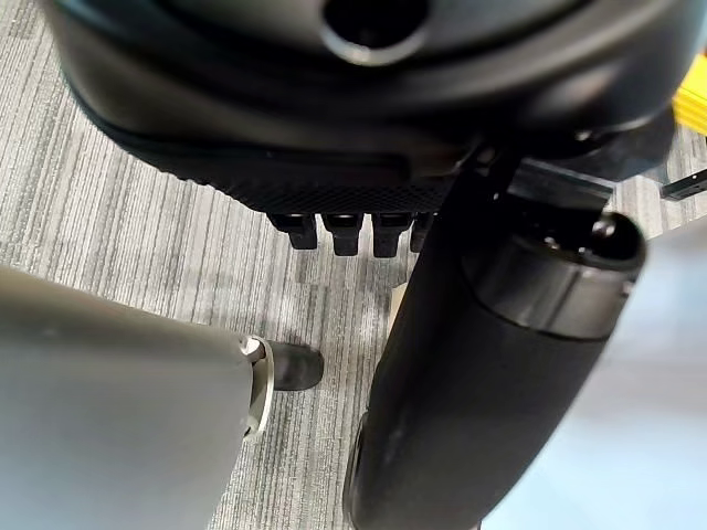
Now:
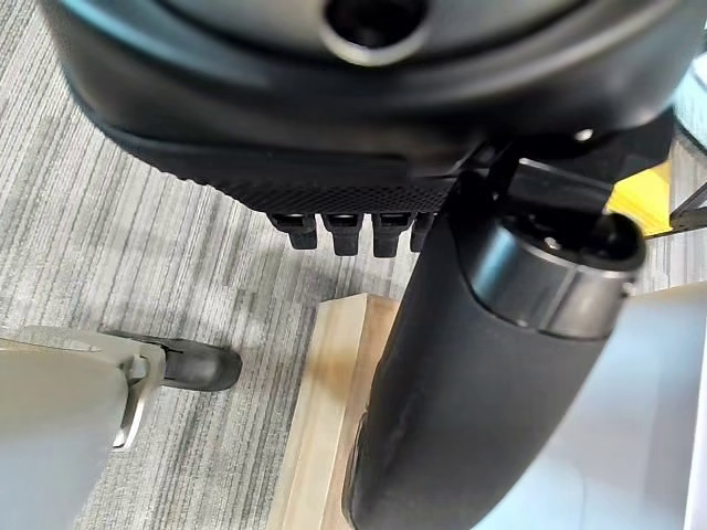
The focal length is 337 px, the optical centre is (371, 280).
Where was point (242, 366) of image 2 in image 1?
[324, 361]
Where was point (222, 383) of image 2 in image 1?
[307, 381]
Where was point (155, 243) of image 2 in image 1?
[229, 248]
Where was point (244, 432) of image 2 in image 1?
[335, 429]
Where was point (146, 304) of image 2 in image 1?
[228, 308]
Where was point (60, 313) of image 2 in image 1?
hidden
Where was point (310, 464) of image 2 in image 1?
hidden
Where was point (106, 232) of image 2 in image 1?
[185, 243]
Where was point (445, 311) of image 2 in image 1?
on the gripper
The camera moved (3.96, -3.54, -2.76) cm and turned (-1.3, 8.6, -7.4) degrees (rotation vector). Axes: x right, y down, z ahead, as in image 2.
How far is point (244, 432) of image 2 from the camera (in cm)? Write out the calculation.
Same point in image 1: (335, 429)
Lens distortion: small
With the camera's turn undone = (335, 429) rotated by (1.3, -8.6, 7.4) degrees = (264, 415)
Disparity in x = 264 - 244 = 20 px
Pixels from centre = 264 - 371 = -107 px
Depth = (focal length × move right - pixels from centre × move ahead) / disparity = (337 × 3.96 - (-107) × (-2.76)) / 20 = (1334.52 - 295.32) / 20 = 1039.2 / 20 = 52.0 cm
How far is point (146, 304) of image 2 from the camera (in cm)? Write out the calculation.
Same point in image 1: (228, 308)
Lens distortion: small
With the camera's turn undone = (228, 308) rotated by (1.3, -8.6, 7.4) degrees = (162, 279)
Disparity in y = 279 - 304 = -25 px
Pixels from centre = 279 - 280 = -1 px
Depth = (focal length × move down - pixels from centre × move ahead) / disparity = (337 × (-3.54) - (-1) × (-2.76)) / (-25) = (-1192.98 - 2.76) / (-25) = -1195.74 / (-25) = 47.8 cm
